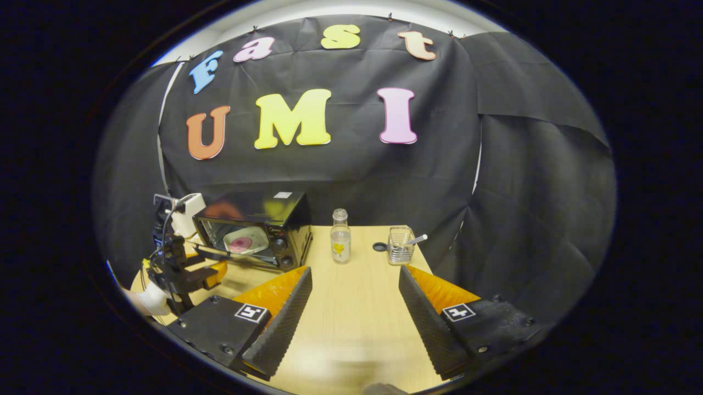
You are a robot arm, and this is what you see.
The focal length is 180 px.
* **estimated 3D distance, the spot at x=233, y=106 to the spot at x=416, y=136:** 877 mm
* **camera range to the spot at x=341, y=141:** 694 mm
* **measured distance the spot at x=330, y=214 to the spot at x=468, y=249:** 758 mm
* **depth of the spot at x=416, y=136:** 684 mm
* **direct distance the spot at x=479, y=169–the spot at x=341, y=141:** 688 mm
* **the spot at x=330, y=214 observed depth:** 810 mm
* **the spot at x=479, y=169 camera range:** 698 mm
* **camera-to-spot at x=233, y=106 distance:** 571 mm
